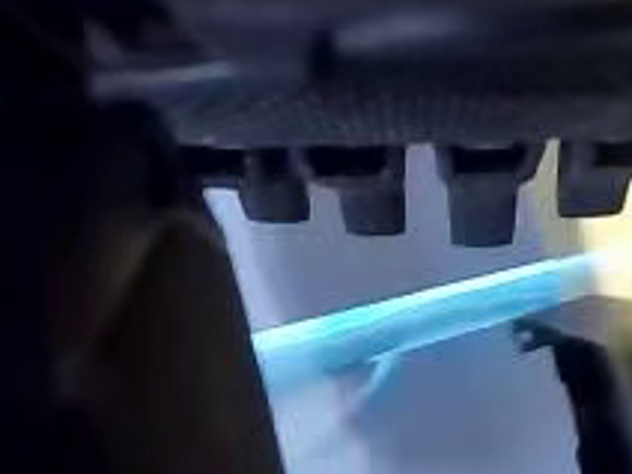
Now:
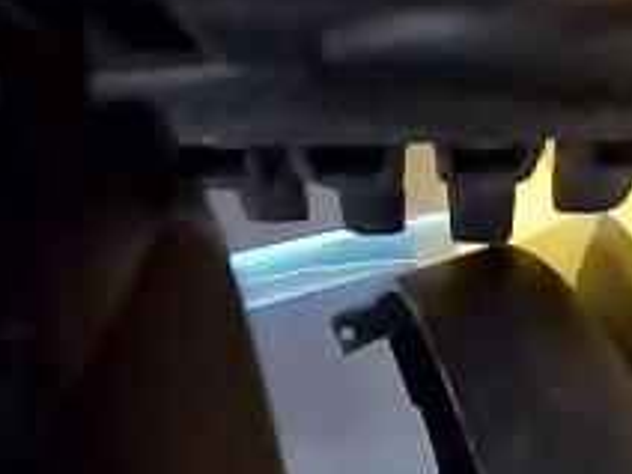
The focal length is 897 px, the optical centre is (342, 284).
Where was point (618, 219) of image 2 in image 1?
out of view
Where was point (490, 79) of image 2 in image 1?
on the gripper
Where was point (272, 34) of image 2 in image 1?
on the gripper
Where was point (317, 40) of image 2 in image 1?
on the gripper
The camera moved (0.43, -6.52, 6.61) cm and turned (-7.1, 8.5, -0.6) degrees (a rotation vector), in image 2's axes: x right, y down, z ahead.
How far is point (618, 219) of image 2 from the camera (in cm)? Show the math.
In image 1: out of view, so can't triangulate
Estimated depth ≈ 17.2 cm
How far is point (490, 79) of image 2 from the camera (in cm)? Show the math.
In image 1: it moves with the camera, so can't triangulate
Estimated depth ≈ 7.0 cm
